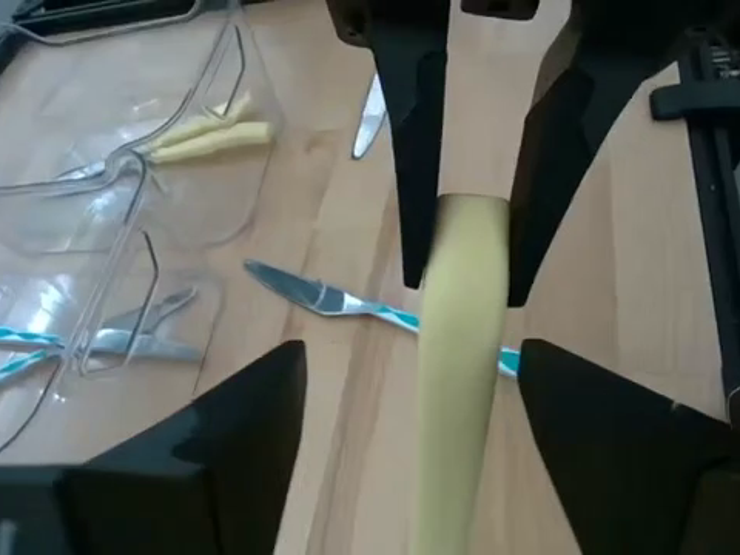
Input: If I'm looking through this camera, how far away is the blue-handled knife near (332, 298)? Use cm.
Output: 30.6 centimeters
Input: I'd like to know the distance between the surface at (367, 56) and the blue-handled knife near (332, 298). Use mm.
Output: 249 millimeters
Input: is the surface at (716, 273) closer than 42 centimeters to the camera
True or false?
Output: true
